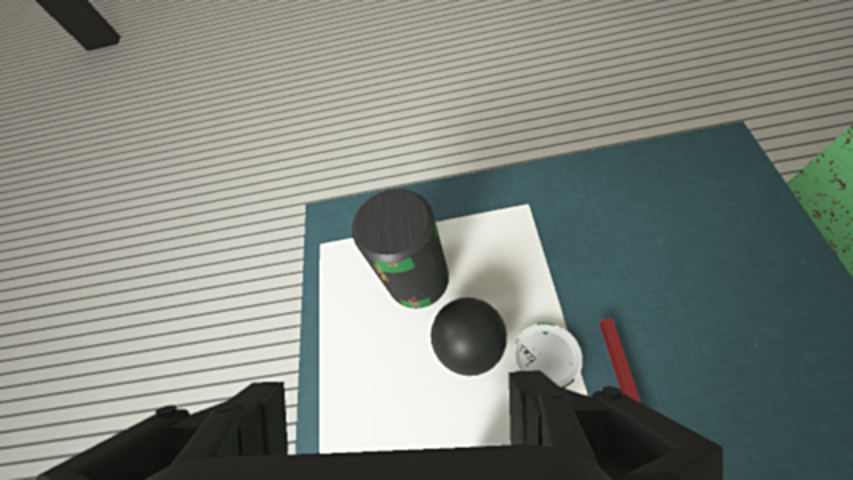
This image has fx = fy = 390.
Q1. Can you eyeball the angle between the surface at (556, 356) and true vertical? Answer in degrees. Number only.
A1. 90

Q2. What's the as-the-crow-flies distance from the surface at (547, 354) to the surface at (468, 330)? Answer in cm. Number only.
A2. 9.3

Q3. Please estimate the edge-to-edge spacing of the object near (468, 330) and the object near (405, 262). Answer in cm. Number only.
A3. 1.9

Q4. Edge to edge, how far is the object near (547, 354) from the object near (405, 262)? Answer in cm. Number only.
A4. 8.2

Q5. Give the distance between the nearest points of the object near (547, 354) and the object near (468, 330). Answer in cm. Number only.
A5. 1.3

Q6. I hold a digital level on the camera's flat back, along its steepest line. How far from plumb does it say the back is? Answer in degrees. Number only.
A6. 61

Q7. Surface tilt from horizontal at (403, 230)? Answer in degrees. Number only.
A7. 0

